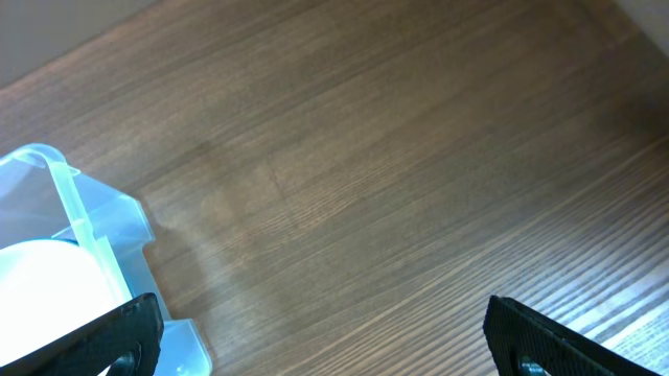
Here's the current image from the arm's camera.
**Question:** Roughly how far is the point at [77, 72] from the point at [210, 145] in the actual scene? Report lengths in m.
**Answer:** Roughly 0.224 metres.

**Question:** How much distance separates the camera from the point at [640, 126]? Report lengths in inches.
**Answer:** 15.6 inches.

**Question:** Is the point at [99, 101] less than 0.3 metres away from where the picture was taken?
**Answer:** No.

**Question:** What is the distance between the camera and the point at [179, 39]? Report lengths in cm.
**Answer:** 46.0 centimetres.

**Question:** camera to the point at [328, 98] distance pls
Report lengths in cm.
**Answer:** Roughly 42.7 centimetres.

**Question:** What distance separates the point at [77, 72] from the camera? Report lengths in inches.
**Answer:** Estimated at 18.0 inches.

